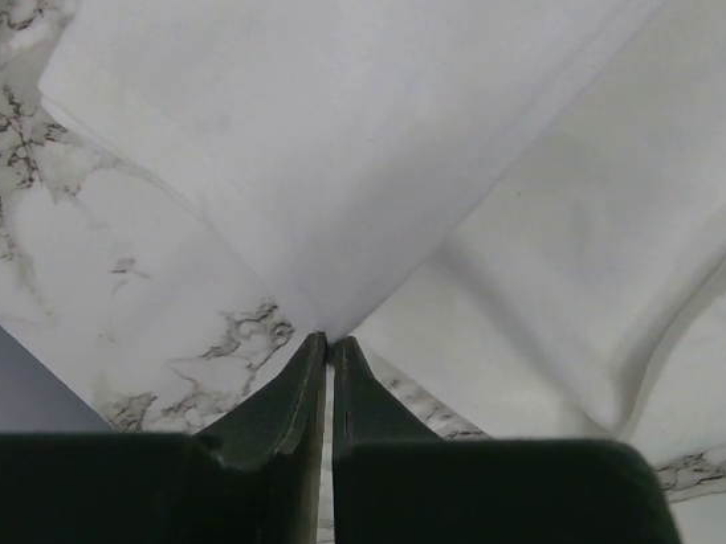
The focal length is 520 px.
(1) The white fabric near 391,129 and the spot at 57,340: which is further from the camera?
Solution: The spot at 57,340, it's more distant.
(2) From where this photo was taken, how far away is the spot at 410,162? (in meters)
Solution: 0.15 m from the camera.
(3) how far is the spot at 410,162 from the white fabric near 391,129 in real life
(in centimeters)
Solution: approx 1 cm
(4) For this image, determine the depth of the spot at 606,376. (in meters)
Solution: Somewhere near 0.17 m.
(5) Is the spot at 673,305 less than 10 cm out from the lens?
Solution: No
